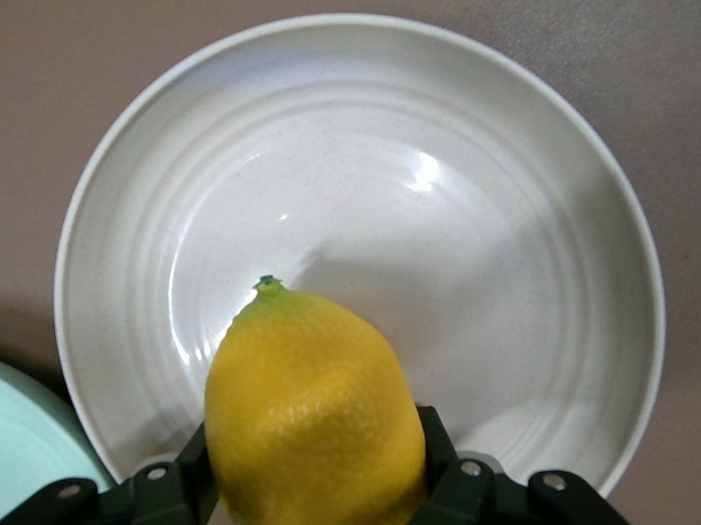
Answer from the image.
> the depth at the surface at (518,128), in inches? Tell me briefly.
The range from the camera to the surface at (518,128) is 5.0 inches.
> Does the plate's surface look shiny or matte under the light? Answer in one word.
Shiny
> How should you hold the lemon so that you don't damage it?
Firmly, but without squeezing hard.
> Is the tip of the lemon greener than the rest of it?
Yes, the tip of the lemon is green while the rest is yellow.
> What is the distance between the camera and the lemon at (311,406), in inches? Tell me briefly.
The range from the camera to the lemon at (311,406) is 4.0 inches.
